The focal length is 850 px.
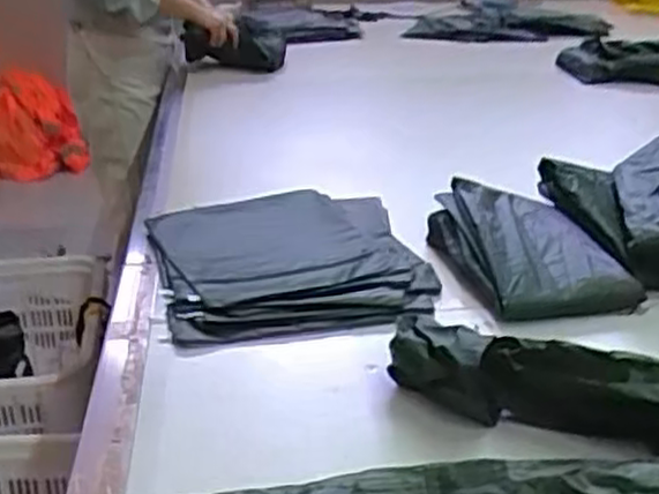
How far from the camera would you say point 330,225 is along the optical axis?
1205mm

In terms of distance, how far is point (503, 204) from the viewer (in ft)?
3.855

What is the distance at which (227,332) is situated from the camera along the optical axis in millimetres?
936

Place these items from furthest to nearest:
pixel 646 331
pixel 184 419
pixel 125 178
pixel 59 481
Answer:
pixel 125 178, pixel 59 481, pixel 646 331, pixel 184 419

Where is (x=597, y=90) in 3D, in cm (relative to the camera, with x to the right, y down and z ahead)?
(63.2, -37.0, 204.4)

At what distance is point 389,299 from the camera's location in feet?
3.240

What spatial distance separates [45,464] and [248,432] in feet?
2.498

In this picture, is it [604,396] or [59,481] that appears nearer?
[604,396]

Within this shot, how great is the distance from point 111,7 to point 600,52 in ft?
4.066

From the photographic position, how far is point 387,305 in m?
0.979

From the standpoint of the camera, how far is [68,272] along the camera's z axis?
199.0 centimetres

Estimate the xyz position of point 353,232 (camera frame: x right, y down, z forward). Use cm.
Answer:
(3.4, -2.0, 119.0)

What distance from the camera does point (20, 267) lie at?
79.46 inches

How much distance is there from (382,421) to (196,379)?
205 millimetres

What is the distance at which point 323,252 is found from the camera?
1.142 m

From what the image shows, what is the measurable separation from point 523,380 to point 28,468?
98.1 cm

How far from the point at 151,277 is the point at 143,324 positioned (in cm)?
12.7

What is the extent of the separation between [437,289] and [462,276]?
1.43 inches

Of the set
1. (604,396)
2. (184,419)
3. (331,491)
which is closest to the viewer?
(331,491)

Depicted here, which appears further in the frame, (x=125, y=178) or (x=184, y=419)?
(x=125, y=178)

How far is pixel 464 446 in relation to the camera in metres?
0.779

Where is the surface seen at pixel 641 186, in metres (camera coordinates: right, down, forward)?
(0.417, -0.081, 1.162)

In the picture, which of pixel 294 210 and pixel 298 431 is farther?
pixel 294 210
